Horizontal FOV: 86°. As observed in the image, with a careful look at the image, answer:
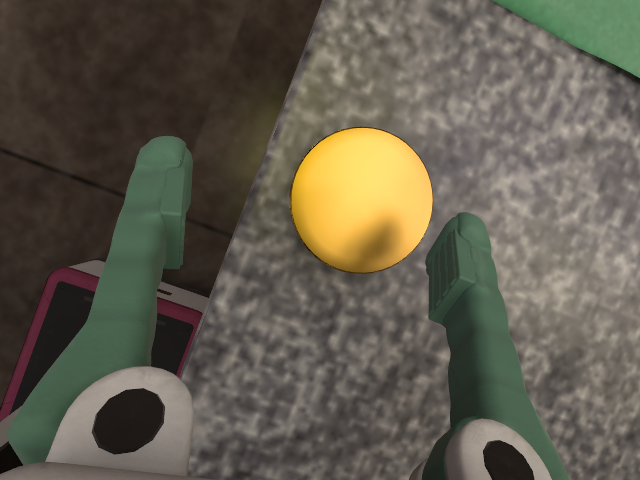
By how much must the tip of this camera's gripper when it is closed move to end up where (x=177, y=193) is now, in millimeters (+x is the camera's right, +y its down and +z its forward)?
(-41, -1, -36)

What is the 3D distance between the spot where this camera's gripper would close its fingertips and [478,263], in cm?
6.0

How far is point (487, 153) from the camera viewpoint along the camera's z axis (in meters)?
0.202

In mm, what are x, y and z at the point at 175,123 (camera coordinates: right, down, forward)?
(-432, -348, 1026)

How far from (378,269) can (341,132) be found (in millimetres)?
74

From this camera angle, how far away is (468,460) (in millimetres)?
60

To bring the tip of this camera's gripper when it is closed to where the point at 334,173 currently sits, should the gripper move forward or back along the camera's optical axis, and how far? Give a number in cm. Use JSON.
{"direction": "forward", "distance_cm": 4.2}

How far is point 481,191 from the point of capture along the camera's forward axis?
0.203 m

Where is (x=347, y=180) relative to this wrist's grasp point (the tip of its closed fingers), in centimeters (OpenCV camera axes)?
(1.4, -1.8, 4.3)

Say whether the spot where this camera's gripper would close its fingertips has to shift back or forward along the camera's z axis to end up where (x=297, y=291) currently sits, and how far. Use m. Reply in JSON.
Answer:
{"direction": "forward", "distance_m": 0.060}

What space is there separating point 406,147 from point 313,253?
74mm

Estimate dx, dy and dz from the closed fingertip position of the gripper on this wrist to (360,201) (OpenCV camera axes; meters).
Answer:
(0.021, -0.008, 0.045)

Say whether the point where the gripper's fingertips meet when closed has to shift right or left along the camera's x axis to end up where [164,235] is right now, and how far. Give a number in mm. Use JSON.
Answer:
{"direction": "left", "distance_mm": 42}

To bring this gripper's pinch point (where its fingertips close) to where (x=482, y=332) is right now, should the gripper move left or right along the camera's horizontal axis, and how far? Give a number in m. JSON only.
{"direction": "right", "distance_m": 0.043}

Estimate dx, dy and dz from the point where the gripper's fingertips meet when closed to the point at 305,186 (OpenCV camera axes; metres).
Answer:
(-0.008, -0.015, 0.041)

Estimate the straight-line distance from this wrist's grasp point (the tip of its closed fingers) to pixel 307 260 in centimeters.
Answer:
6.5

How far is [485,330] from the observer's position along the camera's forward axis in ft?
0.303

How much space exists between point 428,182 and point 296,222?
0.074 metres

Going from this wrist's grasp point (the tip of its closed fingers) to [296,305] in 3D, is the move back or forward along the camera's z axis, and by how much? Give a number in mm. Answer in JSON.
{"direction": "forward", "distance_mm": 61}

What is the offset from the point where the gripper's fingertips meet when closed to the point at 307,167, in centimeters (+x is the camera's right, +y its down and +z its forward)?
(-0.7, -2.5, 4.0)
